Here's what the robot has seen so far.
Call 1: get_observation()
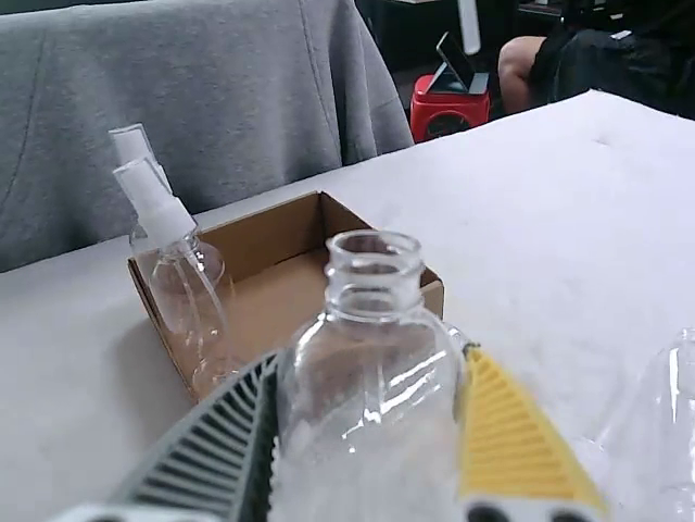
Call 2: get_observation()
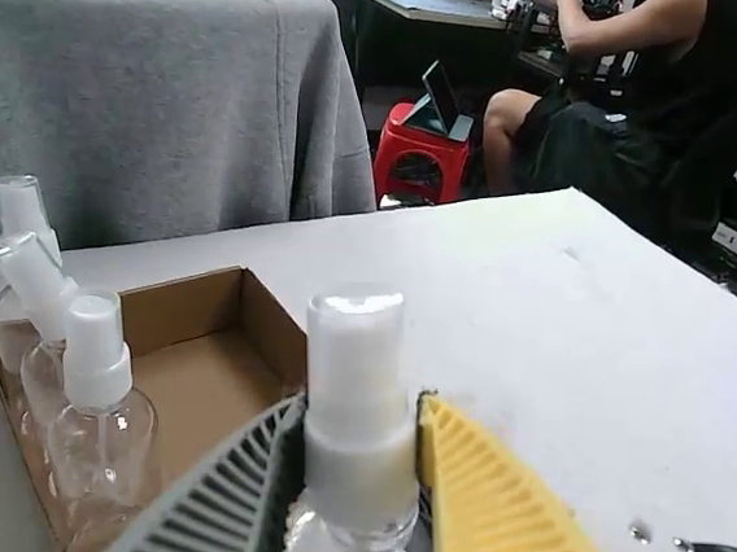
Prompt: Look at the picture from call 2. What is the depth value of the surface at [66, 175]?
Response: 463 mm

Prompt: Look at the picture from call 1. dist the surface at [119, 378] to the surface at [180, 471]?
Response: 301 mm

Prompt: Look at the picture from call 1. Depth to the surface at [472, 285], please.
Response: 396 mm

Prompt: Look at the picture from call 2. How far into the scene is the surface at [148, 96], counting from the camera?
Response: 456 mm

